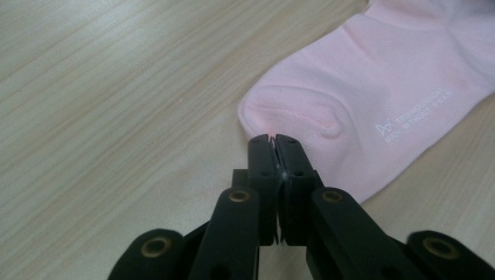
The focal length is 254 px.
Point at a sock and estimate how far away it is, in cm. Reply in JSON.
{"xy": [380, 88], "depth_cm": 12.9}
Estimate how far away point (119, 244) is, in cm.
11.0
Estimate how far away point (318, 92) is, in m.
0.120
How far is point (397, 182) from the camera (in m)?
0.119
